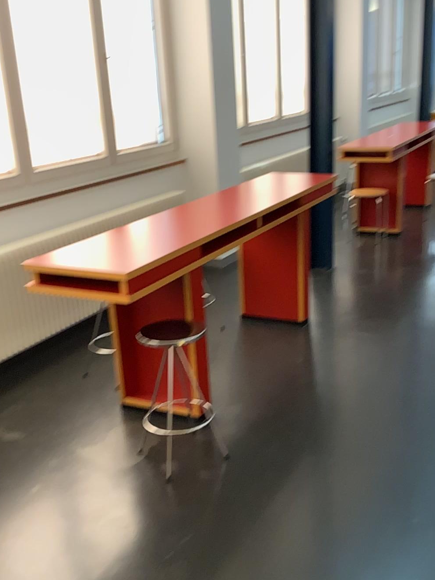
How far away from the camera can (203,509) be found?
263cm

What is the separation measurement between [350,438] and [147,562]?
114 centimetres

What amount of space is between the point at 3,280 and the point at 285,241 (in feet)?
5.59

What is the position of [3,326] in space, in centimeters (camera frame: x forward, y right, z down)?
(394, -119, 20)

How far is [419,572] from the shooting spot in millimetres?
2228

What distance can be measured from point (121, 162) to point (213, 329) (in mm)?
1453

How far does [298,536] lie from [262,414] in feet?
3.07

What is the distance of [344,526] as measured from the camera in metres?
2.48

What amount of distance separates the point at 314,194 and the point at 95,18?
6.24ft

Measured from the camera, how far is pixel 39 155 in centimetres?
464

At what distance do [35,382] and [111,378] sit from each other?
16.0 inches

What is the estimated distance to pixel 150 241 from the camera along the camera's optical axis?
10.0 feet

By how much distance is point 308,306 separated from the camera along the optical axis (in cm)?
476

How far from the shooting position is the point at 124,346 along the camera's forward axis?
336cm

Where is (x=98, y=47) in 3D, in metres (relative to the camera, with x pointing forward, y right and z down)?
(4.81, -0.80, -1.63)

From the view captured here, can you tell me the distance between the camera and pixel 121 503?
271cm

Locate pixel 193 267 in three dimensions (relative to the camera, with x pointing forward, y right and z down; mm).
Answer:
(3163, -108, -102)

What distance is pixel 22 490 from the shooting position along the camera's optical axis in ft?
9.29
